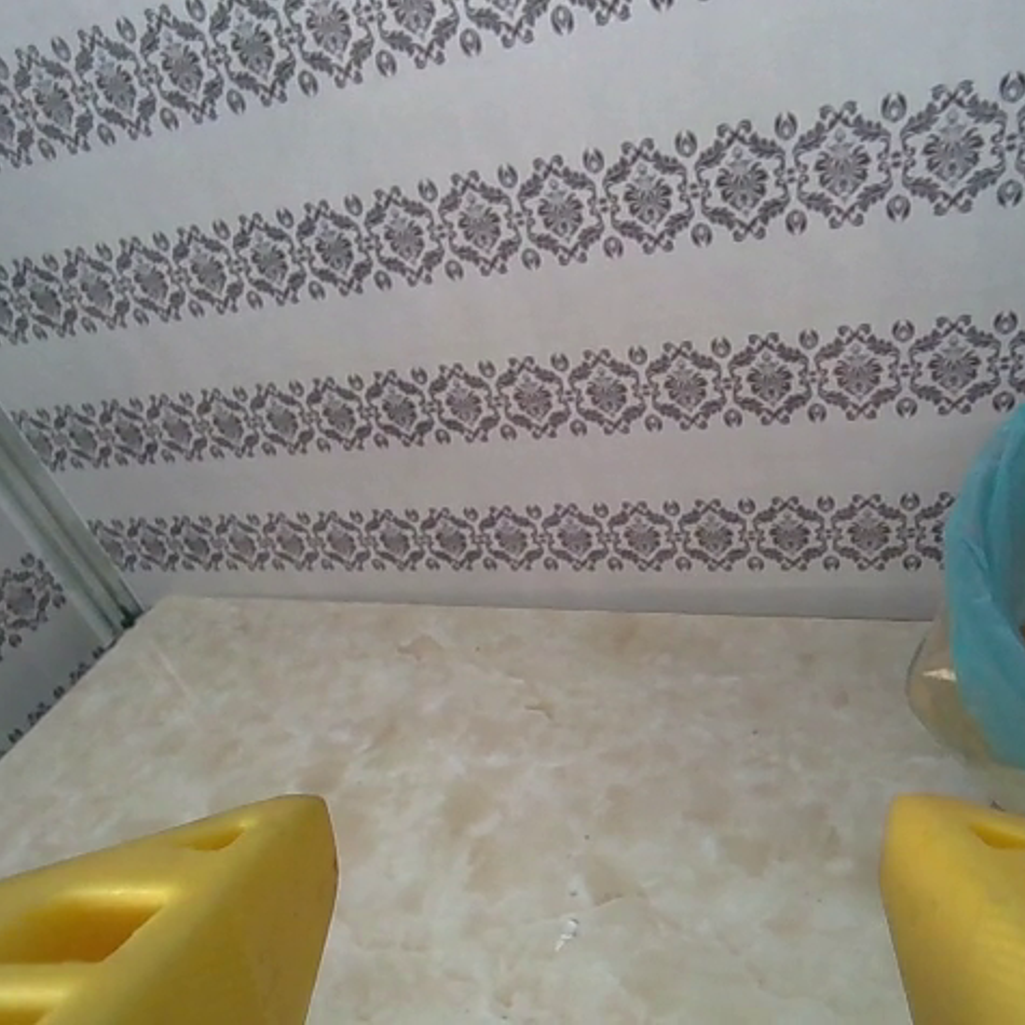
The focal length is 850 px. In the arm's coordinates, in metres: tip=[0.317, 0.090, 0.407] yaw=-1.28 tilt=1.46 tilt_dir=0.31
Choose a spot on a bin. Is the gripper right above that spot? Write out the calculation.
Bin: pixel (991, 572)
Going straight down, the gripper lands: below the image
Error right in the image ≈ 0.104 m
Error up in the image ≈ 0.164 m
Image right, in the arm's axes = (cos(yaw), sin(yaw)) = (cos(-1.28), sin(-1.28)) = (0.287, -0.958)
Image up, in the arm's axes = (-sin(yaw), cos(yaw)) = (0.958, 0.287)
Move = error right · image right + error up · image up = 0.104 · (0.287, -0.958) + 0.164 · (0.958, 0.287) = (0.187, -0.053) m
Goal = tip + move = (0.317, 0.090) + (0.187, -0.053) = (0.504, 0.037) m
Distance to move = √(0.187² + (-0.053)²) = 0.194 m
Lined up (within 0.02 m)? 0.194 ≥ 0.02, so no
